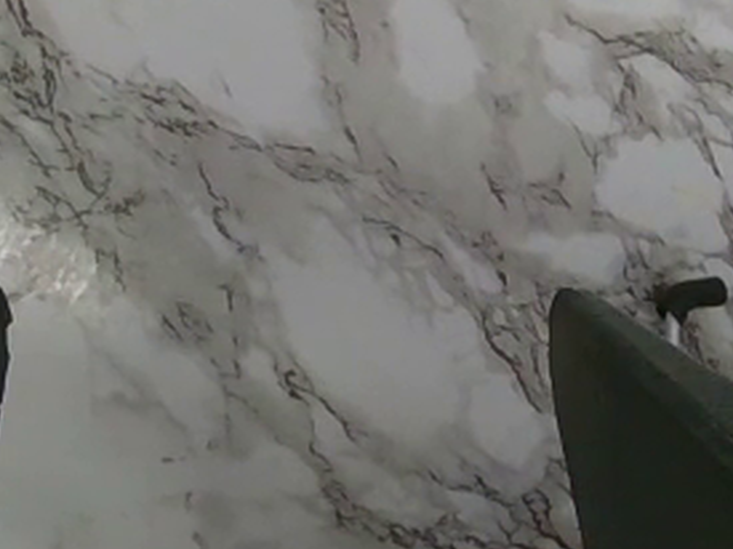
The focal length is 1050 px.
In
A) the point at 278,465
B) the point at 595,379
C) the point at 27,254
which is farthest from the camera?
the point at 278,465

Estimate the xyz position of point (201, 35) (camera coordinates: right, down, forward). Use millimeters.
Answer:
(-51, -73, 315)

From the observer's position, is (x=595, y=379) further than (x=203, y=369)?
No

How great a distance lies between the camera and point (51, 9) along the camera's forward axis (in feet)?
0.98

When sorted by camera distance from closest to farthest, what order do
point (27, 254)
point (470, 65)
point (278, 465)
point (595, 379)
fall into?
1. point (595, 379)
2. point (27, 254)
3. point (278, 465)
4. point (470, 65)

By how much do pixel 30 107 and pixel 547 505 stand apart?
210 millimetres

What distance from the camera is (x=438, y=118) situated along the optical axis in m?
0.34

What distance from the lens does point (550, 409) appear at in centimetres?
35.9

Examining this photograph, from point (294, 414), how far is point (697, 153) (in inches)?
7.01

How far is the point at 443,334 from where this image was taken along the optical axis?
0.34m

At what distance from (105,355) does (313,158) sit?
8.8 cm

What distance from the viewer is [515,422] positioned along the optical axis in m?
0.35

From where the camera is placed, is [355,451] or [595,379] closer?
[595,379]

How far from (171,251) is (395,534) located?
0.373 ft

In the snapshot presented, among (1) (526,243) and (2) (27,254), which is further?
(1) (526,243)

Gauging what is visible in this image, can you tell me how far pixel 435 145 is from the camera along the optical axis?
0.34 metres

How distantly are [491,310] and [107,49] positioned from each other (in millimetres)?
150

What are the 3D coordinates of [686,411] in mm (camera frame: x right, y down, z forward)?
(30, 13, 100)

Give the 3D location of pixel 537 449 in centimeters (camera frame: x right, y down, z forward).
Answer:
(5.7, 5.7, 35.7)

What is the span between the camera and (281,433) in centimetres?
32.3

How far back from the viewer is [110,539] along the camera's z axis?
0.997 ft

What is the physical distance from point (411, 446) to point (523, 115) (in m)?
0.12

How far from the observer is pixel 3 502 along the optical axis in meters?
0.29
